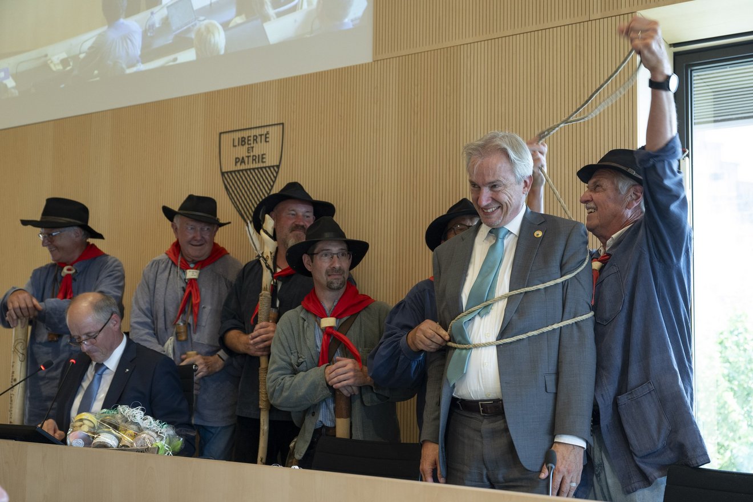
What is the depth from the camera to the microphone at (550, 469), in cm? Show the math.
Edges: (552, 449), (547, 495)
Real span across the line of sight ≈ 12.8 cm
Span in the image = √((552 − 547)² + (495 − 449)²) = 46 px
Focal length ≈ 780 px
Depth = focal length × real span / span in the image = 780 × 12.8 / 46 = 217.0 cm
